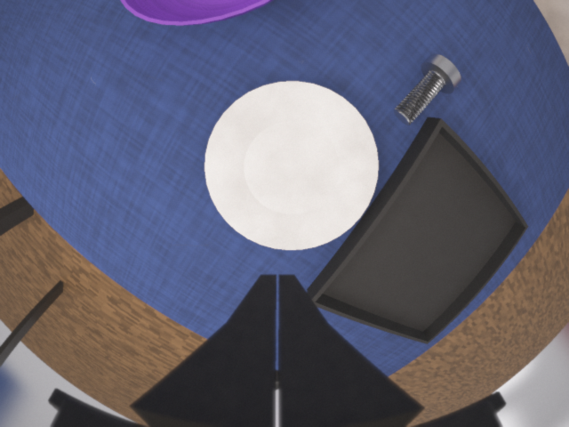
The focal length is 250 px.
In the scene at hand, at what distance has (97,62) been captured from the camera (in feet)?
0.579

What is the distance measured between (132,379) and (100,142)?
96.34 inches

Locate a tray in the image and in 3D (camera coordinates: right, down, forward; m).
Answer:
(422, 241), at (0.159, 0.032, 0.251)

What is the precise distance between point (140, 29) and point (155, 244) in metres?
0.238

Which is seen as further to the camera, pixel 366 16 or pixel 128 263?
pixel 128 263

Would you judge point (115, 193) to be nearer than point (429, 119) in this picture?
No

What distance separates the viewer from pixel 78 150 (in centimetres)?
21.5

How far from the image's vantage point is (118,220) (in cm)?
24.9

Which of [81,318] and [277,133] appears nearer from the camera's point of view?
[277,133]

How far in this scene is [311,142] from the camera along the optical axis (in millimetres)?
212

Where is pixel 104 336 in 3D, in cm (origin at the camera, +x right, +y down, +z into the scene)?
(-136.2, 93.2, 134.9)

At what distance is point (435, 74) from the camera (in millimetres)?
163

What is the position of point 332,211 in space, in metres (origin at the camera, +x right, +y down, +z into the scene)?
(0.045, -0.002, 0.231)

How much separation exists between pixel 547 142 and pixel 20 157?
0.776 m

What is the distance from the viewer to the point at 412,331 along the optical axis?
11.90 inches

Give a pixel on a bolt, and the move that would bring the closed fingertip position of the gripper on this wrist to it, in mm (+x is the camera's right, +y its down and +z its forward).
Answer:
(428, 87), offset (127, -141, 64)

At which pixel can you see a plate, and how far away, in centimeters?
(292,165), 22.0 centimeters

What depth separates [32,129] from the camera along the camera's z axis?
0.198 meters

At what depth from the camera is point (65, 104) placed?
191mm

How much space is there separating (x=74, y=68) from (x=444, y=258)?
0.505 m
